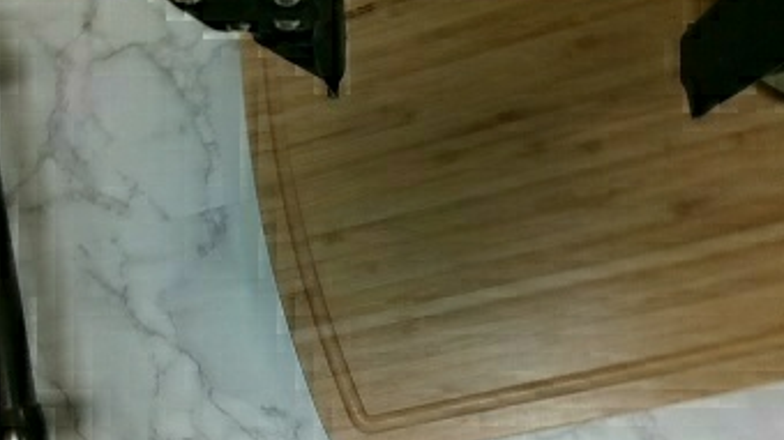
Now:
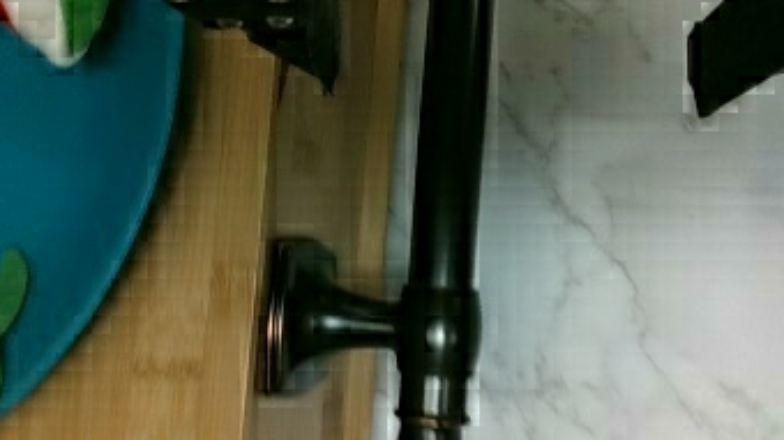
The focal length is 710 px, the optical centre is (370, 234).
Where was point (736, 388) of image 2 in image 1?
[269, 407]
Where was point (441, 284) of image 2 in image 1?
[8, 406]
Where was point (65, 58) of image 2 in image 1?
out of view
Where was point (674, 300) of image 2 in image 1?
[221, 364]
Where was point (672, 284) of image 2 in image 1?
[217, 354]
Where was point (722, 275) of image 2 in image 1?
[244, 338]
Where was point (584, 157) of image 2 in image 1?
[147, 289]
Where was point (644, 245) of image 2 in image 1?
[196, 334]
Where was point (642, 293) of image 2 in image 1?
[202, 366]
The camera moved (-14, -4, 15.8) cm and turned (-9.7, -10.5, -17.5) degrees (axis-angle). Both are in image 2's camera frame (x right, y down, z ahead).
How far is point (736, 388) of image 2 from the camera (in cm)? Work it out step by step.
Match in image 1: (269, 407)
Lens distortion: small
Corrected for the turn = (269, 407) rotated by (9.7, 10.5, 17.5) degrees = (371, 266)
Shift in x = 371 - 736 = -365 px
Pixels from centre = 371 - 370 = 1 px
Depth = (focal length * move right - pixels from centre * move ahead) / shift = (710 * (-14) - 1 * 15.8) / (-365) = (-9940 - 15.8) / (-365) = -9955.8 / (-365) = 27.3 cm
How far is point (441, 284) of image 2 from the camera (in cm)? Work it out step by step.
Match in image 1: (8, 406)
Lens distortion: small
Corrected for the turn = (8, 406) rotated by (9.7, 10.5, 17.5) degrees = (148, 189)
Shift in x = 148 - 441 = -293 px
Pixels from centre = 148 - 370 = -222 px
Depth = (focal length * move right - pixels from centre * move ahead) / shift = (710 * (-14) - (-222) * 15.8) / (-293) = (-9940 - (-3507.6)) / (-293) = -6432.4 / (-293) = 22.0 cm
